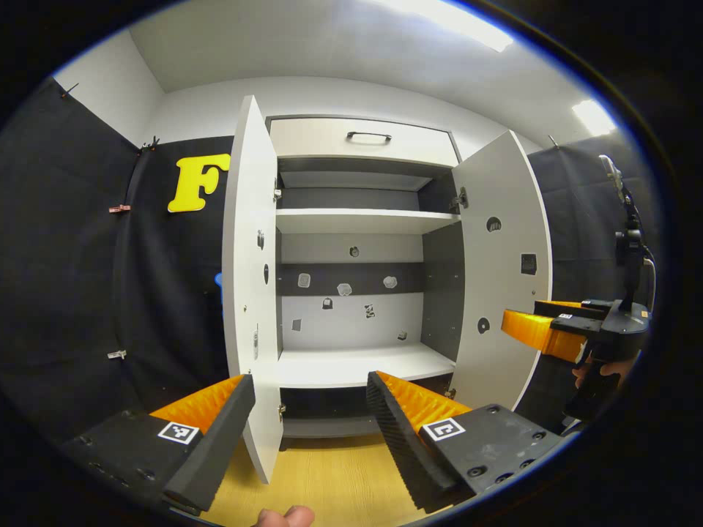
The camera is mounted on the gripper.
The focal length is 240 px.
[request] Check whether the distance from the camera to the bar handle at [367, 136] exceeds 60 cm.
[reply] Nope
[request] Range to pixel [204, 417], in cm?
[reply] Approximately 6.7 cm
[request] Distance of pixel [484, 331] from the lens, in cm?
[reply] Approximately 34.6 cm
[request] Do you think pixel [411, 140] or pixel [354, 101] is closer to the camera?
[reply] Pixel [411, 140]
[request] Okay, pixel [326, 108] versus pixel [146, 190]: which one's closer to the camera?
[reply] Pixel [146, 190]
